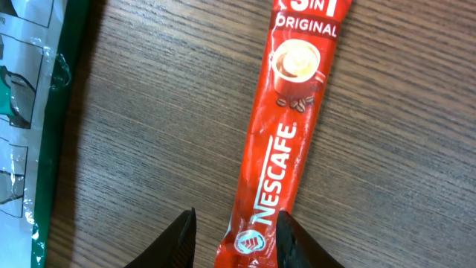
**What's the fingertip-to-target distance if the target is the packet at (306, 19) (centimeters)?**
8.3cm

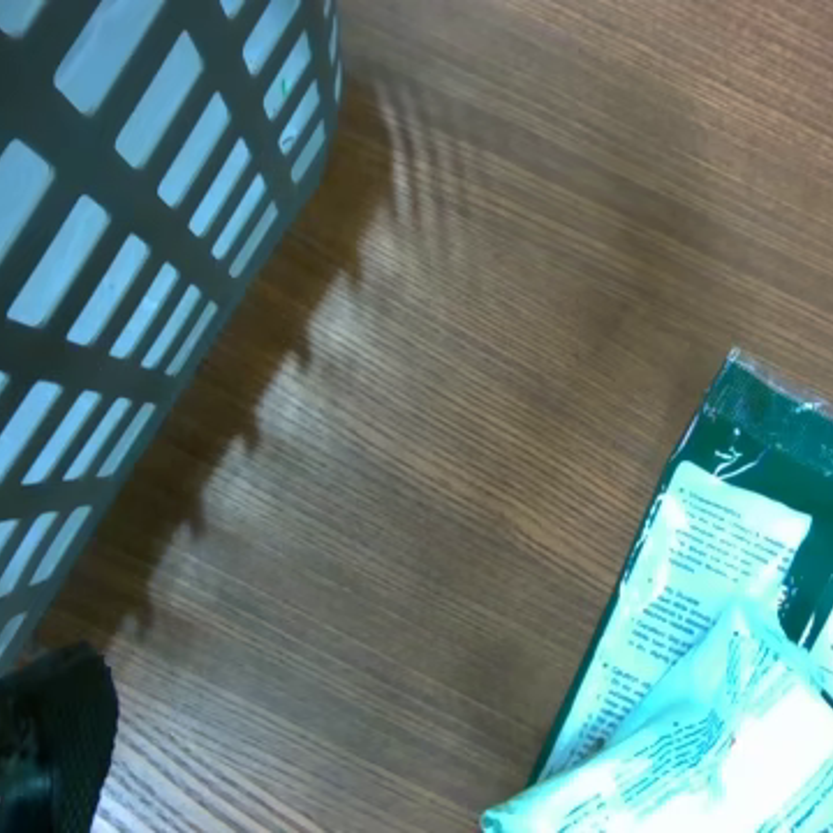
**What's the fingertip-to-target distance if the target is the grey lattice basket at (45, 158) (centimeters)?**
11.0cm

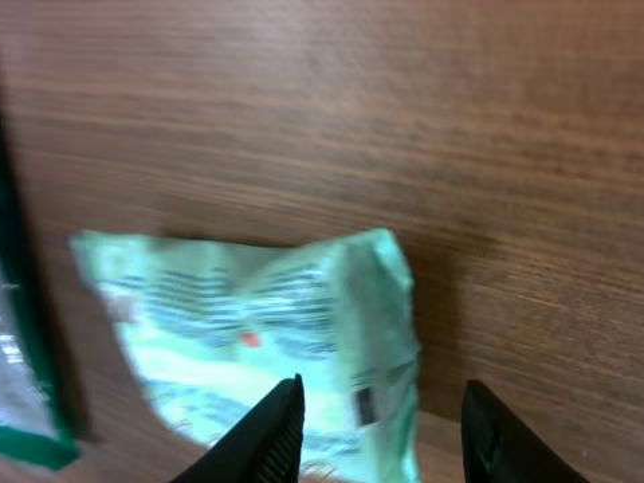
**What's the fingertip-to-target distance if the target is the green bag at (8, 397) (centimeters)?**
24.7cm

